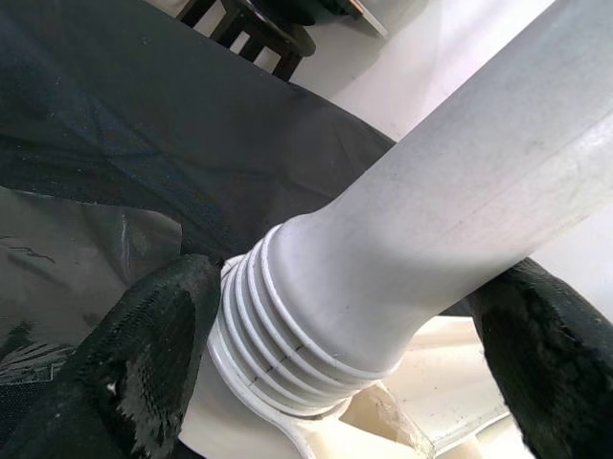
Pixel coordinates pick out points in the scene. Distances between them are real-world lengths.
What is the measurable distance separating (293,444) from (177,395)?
1.64 inches

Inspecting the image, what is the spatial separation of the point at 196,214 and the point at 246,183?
0.199 feet

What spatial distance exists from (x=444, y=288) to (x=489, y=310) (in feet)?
0.041

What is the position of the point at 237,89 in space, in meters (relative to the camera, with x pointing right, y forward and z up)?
(-0.059, 0.323, 0.115)

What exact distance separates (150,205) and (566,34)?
16.0 centimetres

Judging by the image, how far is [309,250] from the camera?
84mm

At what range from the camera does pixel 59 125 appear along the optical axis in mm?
165

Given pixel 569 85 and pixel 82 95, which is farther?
pixel 82 95

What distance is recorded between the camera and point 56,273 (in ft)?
0.407

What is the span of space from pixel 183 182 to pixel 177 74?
0.107 metres

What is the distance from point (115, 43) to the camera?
0.234 metres

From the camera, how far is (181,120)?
9.30 inches

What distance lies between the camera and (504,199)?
6.7 cm

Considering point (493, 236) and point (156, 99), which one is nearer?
point (493, 236)

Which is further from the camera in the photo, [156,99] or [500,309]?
[156,99]

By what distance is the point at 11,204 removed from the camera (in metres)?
0.126

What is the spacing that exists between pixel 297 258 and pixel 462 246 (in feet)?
0.110

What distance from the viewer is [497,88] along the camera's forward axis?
0.067 m

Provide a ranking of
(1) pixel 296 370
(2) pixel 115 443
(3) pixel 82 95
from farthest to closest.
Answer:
(3) pixel 82 95
(1) pixel 296 370
(2) pixel 115 443

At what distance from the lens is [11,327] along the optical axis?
0.106 metres

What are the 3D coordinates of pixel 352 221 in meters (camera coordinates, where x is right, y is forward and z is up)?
(0.009, 0.080, 0.001)

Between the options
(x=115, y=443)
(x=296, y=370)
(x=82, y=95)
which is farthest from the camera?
(x=82, y=95)

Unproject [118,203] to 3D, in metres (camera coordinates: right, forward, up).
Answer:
(-0.079, 0.161, 0.009)
